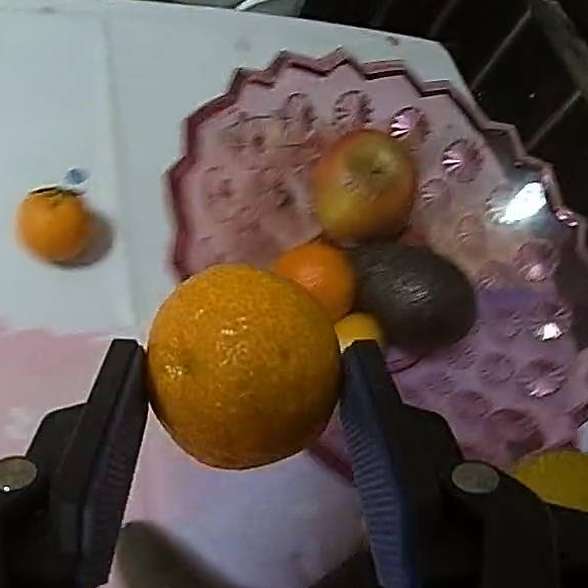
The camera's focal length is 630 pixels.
**If each half of the frame held a separate inventory, which half's inventory, right or left, would contain the avocado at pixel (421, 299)?
(A) right
(B) left**
A

**Trimming the image upward from its lower edge, which of the apple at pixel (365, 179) or the avocado is the first to be trimmed off?
(A) the apple
(B) the avocado**
B

**If the camera turned toward the avocado and badly overshot, from which edge of the view would the avocado leave, left or right?
(A) left
(B) right**
A

**Which side border of the image, right or left, has less space between it and the pink dish at pixel (517, 390)?
(A) left
(B) right**
B

